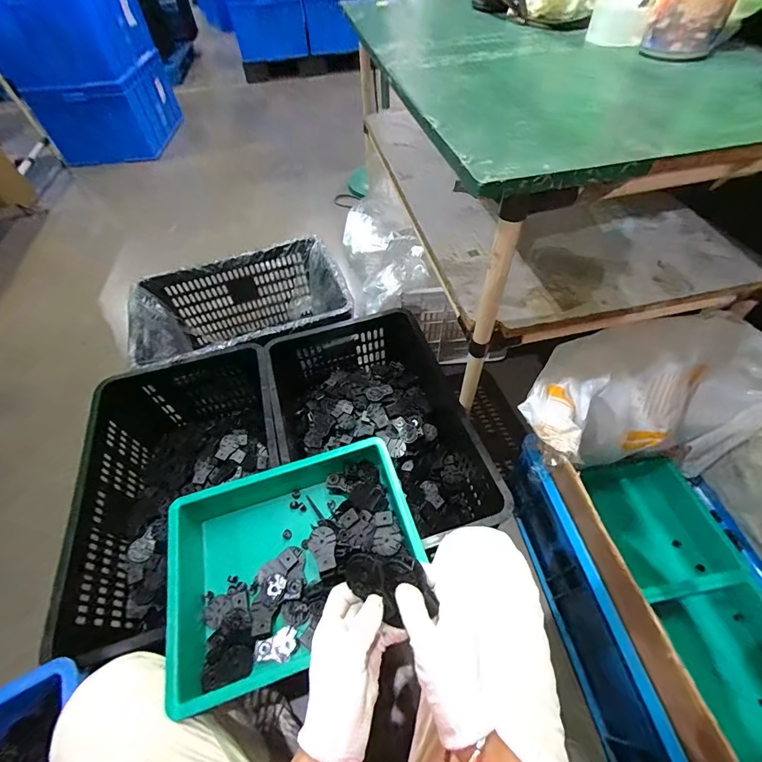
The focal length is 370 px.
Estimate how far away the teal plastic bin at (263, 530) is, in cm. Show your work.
Opposite edges: (165, 634), (422, 540)
Real span ≈ 40.7 cm
Span in the image = √((422 - 165)² + (634 - 540)²) = 274 px
Depth = focal length · real span / span in the image = 370 · 40.7 / 274 = 55.0 cm
